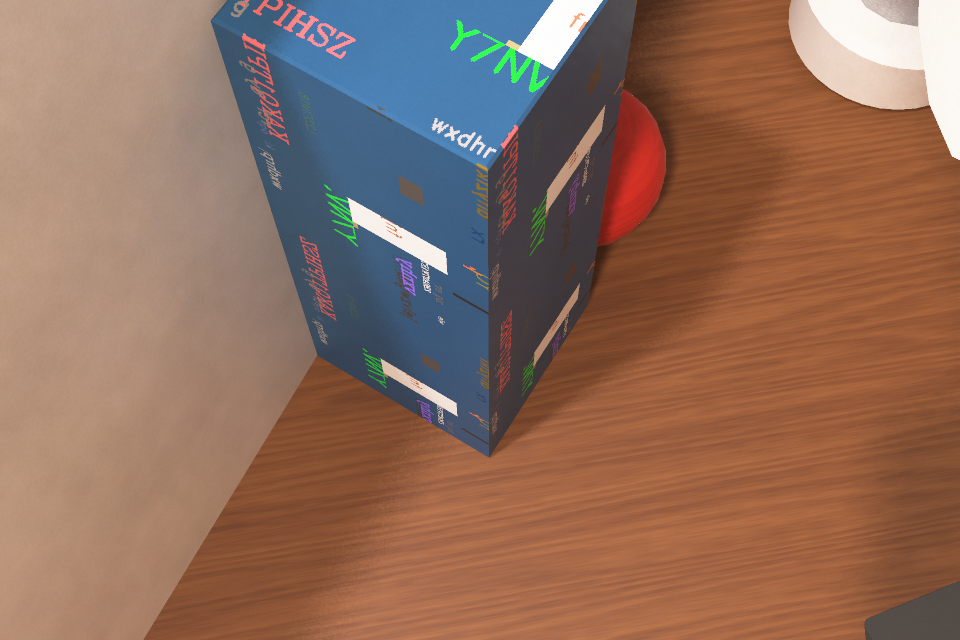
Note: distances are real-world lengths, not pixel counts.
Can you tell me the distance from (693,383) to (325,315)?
0.436 ft

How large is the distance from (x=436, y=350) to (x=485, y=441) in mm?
62

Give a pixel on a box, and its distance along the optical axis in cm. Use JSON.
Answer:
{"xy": [435, 183], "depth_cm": 30.6}

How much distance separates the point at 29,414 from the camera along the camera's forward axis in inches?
12.01

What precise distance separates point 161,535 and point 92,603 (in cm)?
3.4

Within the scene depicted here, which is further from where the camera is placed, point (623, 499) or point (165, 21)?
point (623, 499)

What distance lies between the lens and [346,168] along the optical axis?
0.327m

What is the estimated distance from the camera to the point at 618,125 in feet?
1.509

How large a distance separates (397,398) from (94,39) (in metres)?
0.231

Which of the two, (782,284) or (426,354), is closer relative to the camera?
(426,354)

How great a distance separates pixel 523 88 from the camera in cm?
29.2

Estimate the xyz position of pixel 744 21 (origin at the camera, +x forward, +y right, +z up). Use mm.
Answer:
(540, 104, 117)

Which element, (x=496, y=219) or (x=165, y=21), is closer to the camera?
(x=165, y=21)

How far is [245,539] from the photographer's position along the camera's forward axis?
0.461 meters

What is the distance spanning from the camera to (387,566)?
1.500ft

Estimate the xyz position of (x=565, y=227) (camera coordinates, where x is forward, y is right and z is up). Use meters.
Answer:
(0.387, 0.024, 0.026)

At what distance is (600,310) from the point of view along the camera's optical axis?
49.2cm

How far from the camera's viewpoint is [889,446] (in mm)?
472
